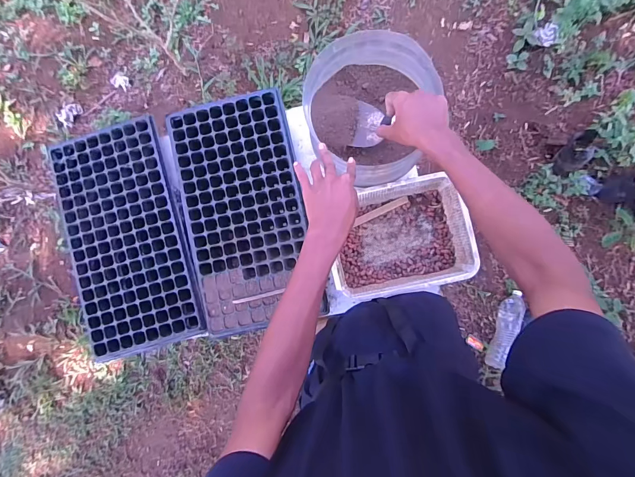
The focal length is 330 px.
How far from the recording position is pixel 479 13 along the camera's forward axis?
1497 mm

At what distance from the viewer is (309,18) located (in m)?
1.48

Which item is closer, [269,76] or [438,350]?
[438,350]

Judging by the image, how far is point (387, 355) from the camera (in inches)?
18.67

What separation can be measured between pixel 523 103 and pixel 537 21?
1.063ft

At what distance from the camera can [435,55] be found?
1.51 meters

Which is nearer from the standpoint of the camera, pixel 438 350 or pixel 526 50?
pixel 438 350

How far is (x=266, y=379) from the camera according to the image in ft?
1.27

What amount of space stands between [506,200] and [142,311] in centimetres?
75.6

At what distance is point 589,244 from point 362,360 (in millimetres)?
1403

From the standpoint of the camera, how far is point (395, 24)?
1.51m

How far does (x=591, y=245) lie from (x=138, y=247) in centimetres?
167.3

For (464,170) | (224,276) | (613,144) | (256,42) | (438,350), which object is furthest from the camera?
(256,42)

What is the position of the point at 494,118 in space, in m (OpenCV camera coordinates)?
(0.759, -0.516, 1.417)

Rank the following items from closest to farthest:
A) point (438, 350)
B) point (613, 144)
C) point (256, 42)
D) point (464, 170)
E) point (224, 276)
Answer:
point (464, 170), point (438, 350), point (224, 276), point (613, 144), point (256, 42)

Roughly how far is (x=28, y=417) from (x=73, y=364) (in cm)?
41.5

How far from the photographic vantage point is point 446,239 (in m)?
0.73

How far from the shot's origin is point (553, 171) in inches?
53.22

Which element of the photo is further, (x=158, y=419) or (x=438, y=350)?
(x=158, y=419)

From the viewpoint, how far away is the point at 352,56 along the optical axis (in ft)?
2.02

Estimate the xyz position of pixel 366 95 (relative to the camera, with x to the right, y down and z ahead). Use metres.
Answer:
(0.101, -0.295, 0.683)

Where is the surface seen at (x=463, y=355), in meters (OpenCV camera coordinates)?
(0.226, 0.181, 0.513)

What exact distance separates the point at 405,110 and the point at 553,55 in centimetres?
126.1
